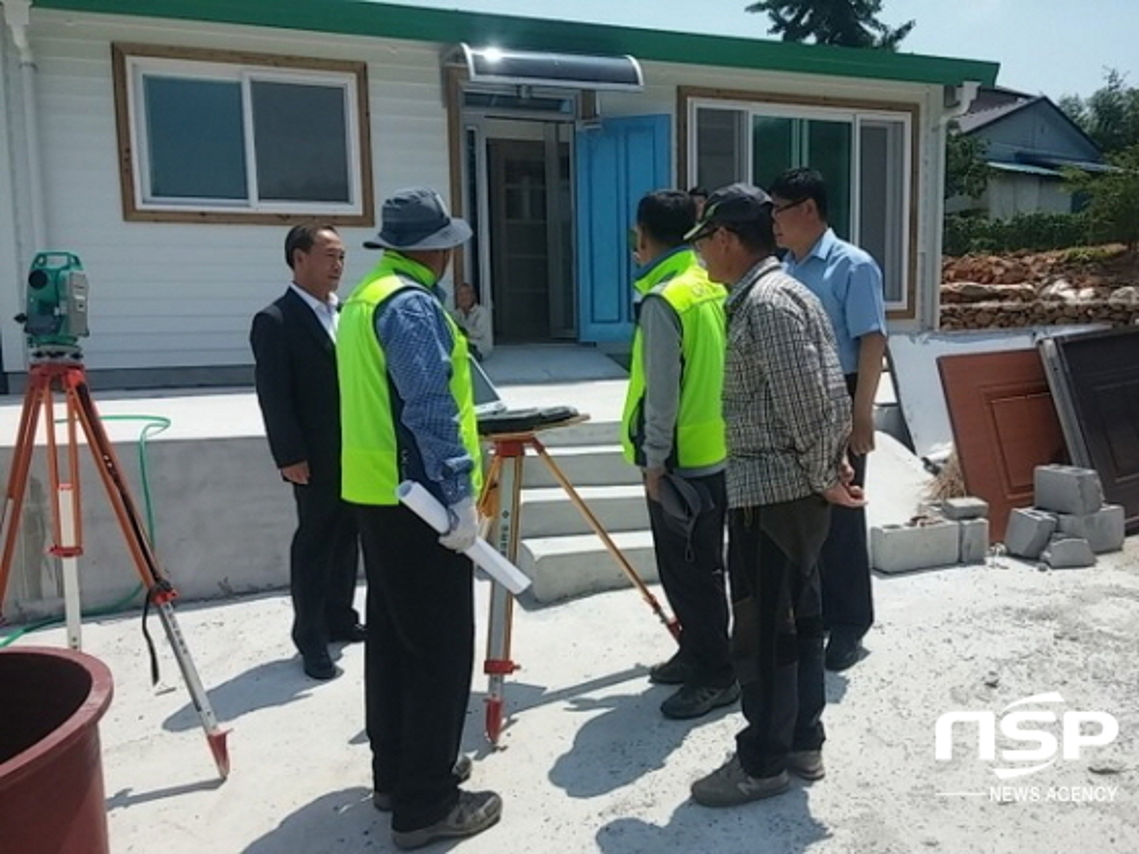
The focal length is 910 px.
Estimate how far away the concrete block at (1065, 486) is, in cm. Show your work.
Endpoints: (1033, 490), (1103, 490)
Real size ≈ 36.7 cm
Size in pixels = 1103 − 1033 = 70 px
Distance from the camera = focal length × real size ÷ size in pixels = 910 × 36.7 ÷ 70 = 477.1 cm
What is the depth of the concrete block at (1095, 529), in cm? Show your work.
Endpoints: (1057, 529), (1125, 529)
Real size ≈ 36.0 cm
Size in pixels = 1125 − 1057 = 68 px
Distance from the camera = focal length × real size ÷ size in pixels = 910 × 36.0 ÷ 68 = 481.8 cm
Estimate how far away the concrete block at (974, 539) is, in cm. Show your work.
Endpoints: (974, 518), (974, 564)
Real size ≈ 23.5 cm
Size in pixels = 564 − 518 = 46 px
Distance from the camera = focal length × real size ÷ size in pixels = 910 × 23.5 ÷ 46 = 464.9 cm
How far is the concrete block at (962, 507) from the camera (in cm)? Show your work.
Endpoints: (941, 510), (988, 506)
Real size ≈ 24.7 cm
Size in pixels = √((988 − 941)² + (510 − 506)²) = 47 px
Distance from the camera = focal length × real size ÷ size in pixels = 910 × 24.7 ÷ 47 = 478.2 cm
